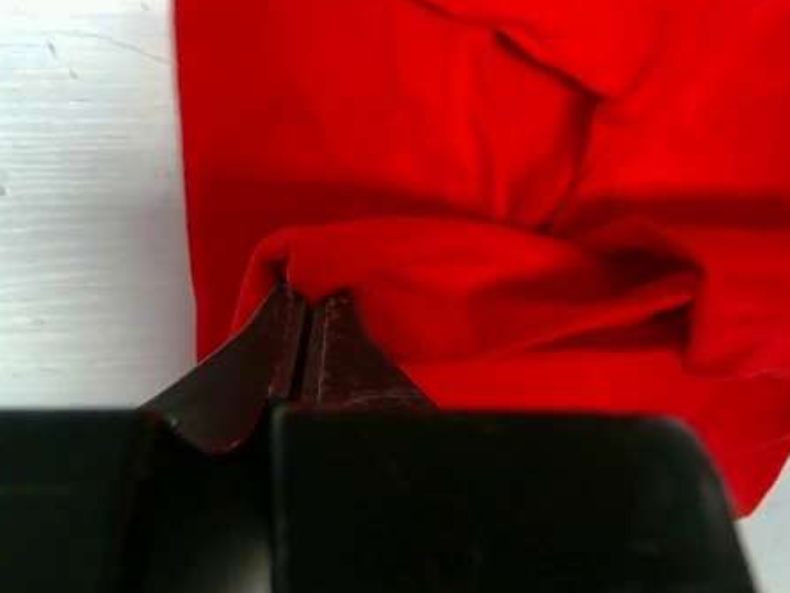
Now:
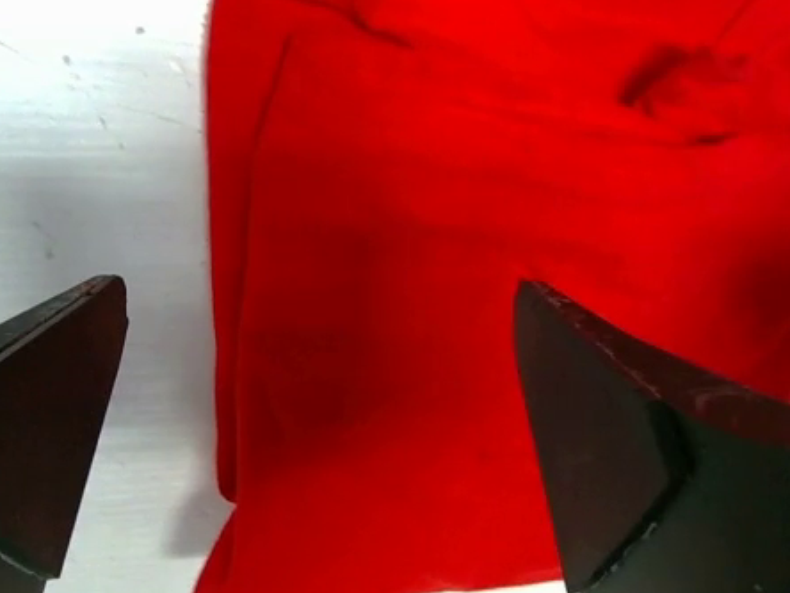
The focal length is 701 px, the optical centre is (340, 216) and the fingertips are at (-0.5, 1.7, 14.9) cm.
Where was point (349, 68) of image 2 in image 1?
[324, 7]
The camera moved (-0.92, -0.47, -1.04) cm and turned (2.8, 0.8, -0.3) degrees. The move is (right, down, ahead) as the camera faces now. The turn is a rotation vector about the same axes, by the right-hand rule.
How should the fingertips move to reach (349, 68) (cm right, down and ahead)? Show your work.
Match in image 1: (324, 7)
Lens distortion: small
Corrected for the turn = (324, 7) rotated by (-2.8, -0.8, 0.3) degrees = (315, 44)
Disparity in x = 315 - 349 = -34 px
Pixels from centre = 315 - 340 = -25 px
Depth = (focal length * move right - pixels from centre * move ahead) / disparity = (701 * (-0.92) - (-25) * (-1.04)) / (-34) = (-644.92 - 26) / (-34) = -670.92 / (-34) = 19.7 cm
Right of the camera = (x - centre x) * depth / focal length = (349 - 340) * 19.7 / 701 = 0.3 cm
Down from the camera = (y - centre y) * depth / focal length = (68 - 216) * 19.7 / 701 = -4.2 cm
From the fingertips = (right, down, depth) - fingertips = (0.3, -4.2, 19.7) - (-0.5, 1.7, 14.9) = (0.8, -5.9, 4.8) cm
Would the fingertips close on that exact spot? no
